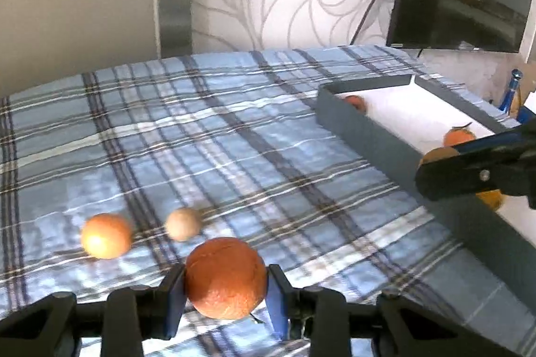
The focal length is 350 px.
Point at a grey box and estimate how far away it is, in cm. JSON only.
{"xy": [376, 129], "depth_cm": 29.2}
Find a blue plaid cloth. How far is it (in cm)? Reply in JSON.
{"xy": [40, 178], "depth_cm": 28.9}
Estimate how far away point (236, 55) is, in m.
0.467
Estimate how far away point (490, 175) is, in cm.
15.0
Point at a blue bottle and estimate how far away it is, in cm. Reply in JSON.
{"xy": [512, 89], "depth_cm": 97.3}
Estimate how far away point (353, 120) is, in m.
0.316
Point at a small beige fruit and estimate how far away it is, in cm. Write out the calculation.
Location: (183, 223)
Endpoints: (165, 229), (201, 220)
Apparent size = √((201 − 165)² + (229 − 220)²) = 37 px
True size ≈ 2.5 cm
Distance = focal length × true size ÷ apparent size = 350 × 2.5 ÷ 37 = 23.6 cm
